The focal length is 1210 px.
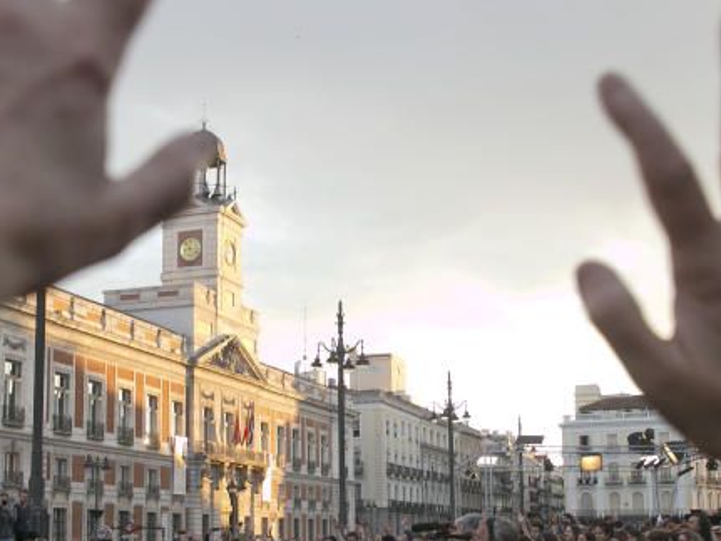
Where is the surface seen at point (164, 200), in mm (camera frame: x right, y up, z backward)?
(-170, 61, -1041)

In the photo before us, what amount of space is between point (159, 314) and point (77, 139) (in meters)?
66.7

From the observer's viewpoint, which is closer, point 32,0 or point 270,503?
point 32,0

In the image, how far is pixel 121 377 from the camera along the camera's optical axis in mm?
55333

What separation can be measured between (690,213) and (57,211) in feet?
2.40

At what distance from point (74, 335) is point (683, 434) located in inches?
2029

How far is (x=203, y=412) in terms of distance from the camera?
62733 millimetres

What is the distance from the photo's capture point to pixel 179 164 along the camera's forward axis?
1075 millimetres

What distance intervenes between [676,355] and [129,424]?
55.8 meters

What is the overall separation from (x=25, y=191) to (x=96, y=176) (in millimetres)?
69

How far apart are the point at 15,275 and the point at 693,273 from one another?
80 cm

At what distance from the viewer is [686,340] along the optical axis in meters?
1.41

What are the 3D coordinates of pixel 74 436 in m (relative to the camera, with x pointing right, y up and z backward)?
(-12.36, -7.15, -51.13)

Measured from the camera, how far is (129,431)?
5552 cm

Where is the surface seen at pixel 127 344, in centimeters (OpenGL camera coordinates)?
(-1088, -344, -5569)

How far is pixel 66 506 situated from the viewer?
1998 inches

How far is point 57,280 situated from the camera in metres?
0.98

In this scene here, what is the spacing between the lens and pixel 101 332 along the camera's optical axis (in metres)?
53.2

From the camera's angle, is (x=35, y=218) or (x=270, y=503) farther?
(x=270, y=503)

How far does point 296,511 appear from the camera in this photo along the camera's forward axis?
74.7 meters
